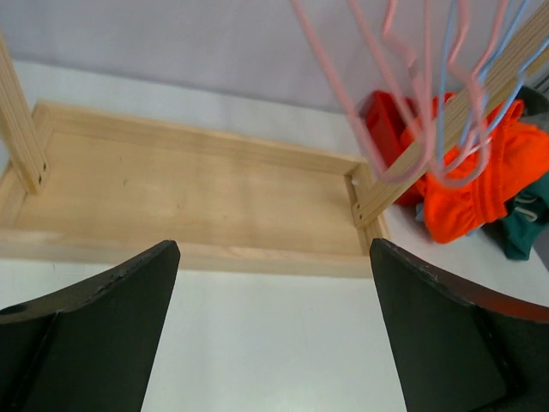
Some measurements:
the spot at pixel column 122, row 248/the spot at pixel column 316, row 313 farther from lens = The spot at pixel column 316, row 313.
camera depth of the spot at pixel column 135, row 168 = 0.541 meters.
range to the spot at pixel column 116, row 315 = 0.093 meters.
proximity winner the spot at pixel column 122, row 221 vs the spot at pixel column 25, row 354 = The spot at pixel column 25, row 354.
lens-to-spot at pixel column 15, row 239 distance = 0.385 meters.
the spot at pixel column 15, row 239 to the spot at pixel column 135, row 168 straight line = 0.200 meters.
Euclidean the spot at pixel column 316, row 313–the spot at pixel column 116, row 315 = 0.449 meters.
